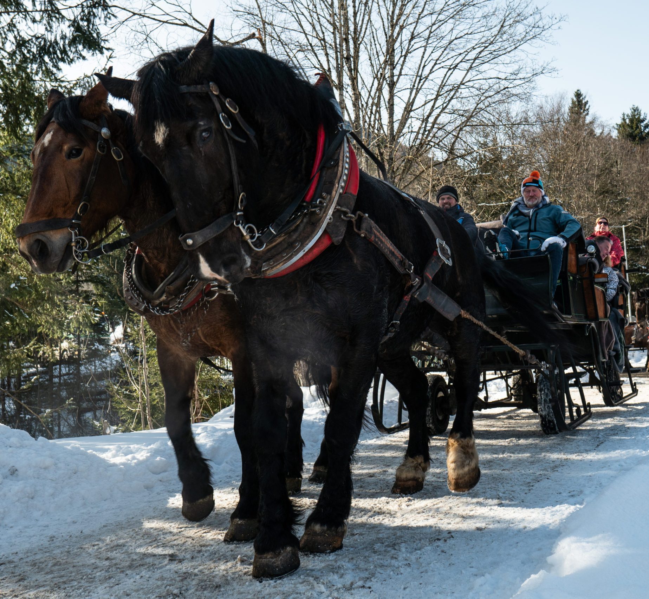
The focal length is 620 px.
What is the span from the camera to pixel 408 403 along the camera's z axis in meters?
4.38

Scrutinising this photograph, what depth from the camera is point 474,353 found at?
4.23 meters

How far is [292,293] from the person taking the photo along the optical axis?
8.98 ft

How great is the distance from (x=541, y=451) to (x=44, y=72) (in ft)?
27.6

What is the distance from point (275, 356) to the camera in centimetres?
286

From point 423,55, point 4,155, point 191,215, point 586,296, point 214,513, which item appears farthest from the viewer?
point 423,55

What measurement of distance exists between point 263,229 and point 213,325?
2.93 ft

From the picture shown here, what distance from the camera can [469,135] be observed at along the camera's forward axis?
1366cm

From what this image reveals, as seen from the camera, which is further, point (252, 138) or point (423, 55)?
point (423, 55)

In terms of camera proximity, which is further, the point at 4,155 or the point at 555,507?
the point at 4,155

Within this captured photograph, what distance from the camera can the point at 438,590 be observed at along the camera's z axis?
7.60ft

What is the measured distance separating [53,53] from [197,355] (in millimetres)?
7539

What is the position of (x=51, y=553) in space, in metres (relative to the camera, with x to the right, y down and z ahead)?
(-1.40, 1.30, 3.18)

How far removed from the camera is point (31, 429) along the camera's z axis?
1798 centimetres

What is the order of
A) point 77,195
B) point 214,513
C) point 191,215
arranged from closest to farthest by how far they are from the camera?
point 191,215, point 77,195, point 214,513

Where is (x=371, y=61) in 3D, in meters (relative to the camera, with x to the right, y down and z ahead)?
(0.99, -4.98, 13.00)

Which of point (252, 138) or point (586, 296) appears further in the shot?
point (586, 296)

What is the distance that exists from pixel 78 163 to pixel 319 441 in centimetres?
379

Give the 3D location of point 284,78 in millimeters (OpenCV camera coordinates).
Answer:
(-181, -991, 2791)

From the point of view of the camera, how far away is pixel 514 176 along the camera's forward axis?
13.9 metres

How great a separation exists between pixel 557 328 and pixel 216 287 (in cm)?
371

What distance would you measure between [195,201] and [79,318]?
11036 mm

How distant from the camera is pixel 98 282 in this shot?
47.1 ft
